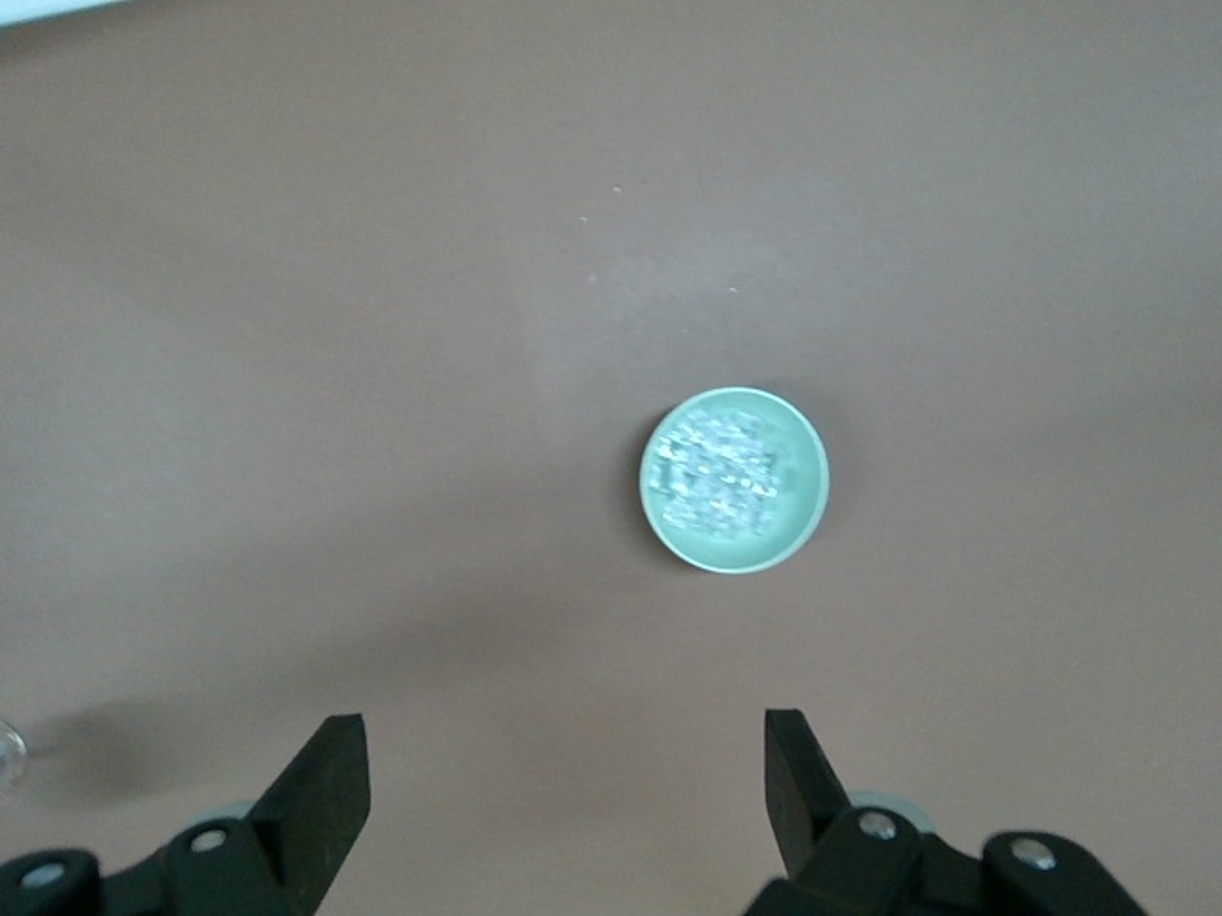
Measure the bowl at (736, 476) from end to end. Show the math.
Actual size ~ 13.8 cm
Edges: (640, 480), (829, 480)
Size in pixels = 829 - 640 = 189 px
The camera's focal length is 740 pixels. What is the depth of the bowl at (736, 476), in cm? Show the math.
Distance = focal length * actual size / size in pixels = 740 * 13.8 / 189 = 54.0 cm
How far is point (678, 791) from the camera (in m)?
0.61
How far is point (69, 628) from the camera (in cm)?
57.1
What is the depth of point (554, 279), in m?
0.56
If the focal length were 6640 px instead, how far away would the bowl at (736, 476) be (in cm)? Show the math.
Distance = focal length * actual size / size in pixels = 6640 * 13.8 / 189 = 484.8 cm
